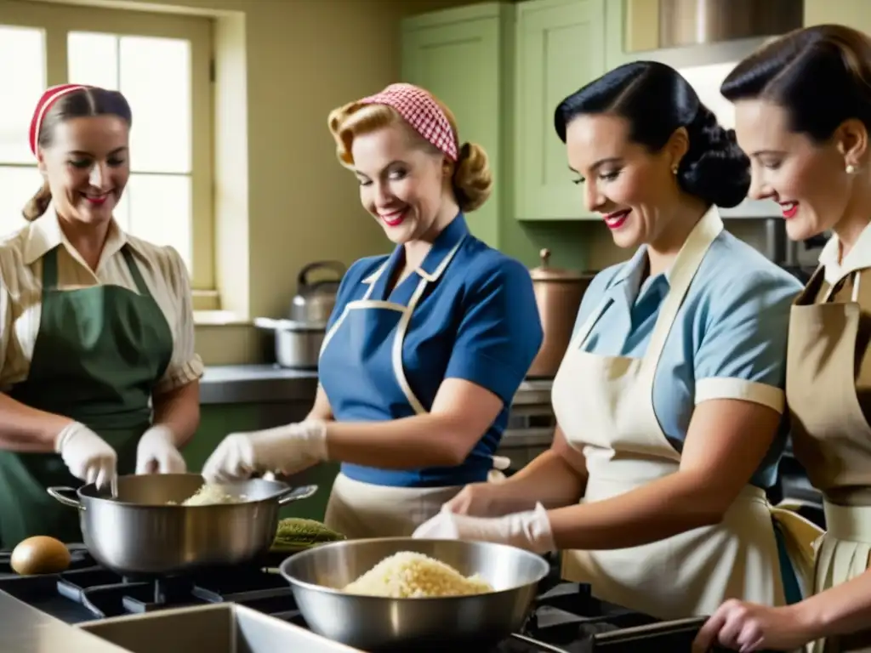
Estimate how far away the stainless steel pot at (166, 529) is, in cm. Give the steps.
Edge pixels: (50, 497), (318, 487)
Real size ≈ 33.3 cm
Size in pixels = sqrt((318 - 50)^2 + (497 - 487)^2) = 268 px
Focal length ≈ 1280 px
Distance from the camera = focal length * real size / size in pixels = 1280 * 33.3 / 268 = 159.0 cm
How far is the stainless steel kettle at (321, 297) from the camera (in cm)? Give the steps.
Edge pixels: (325, 260), (304, 324)
Real size ≈ 21.4 cm
Size in pixels = sqrt((325 - 304)^2 + (324 - 260)^2) = 67 px
Distance from the camera = focal length * real size / size in pixels = 1280 * 21.4 / 67 = 408.8 cm
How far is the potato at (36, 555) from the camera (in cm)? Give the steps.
Edge pixels: (10, 556), (70, 556)
Real size ≈ 8.2 cm
Size in pixels = 70 - 10 = 60 px
Distance from the camera = focal length * real size / size in pixels = 1280 * 8.2 / 60 = 174.9 cm
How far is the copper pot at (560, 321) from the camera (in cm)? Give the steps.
Edge pixels: (569, 269), (529, 378)
Real size ≈ 36.0 cm
Size in pixels = sqrt((569 - 529)^2 + (378 - 269)^2) = 116 px
Distance from the camera = focal length * real size / size in pixels = 1280 * 36.0 / 116 = 397.2 cm
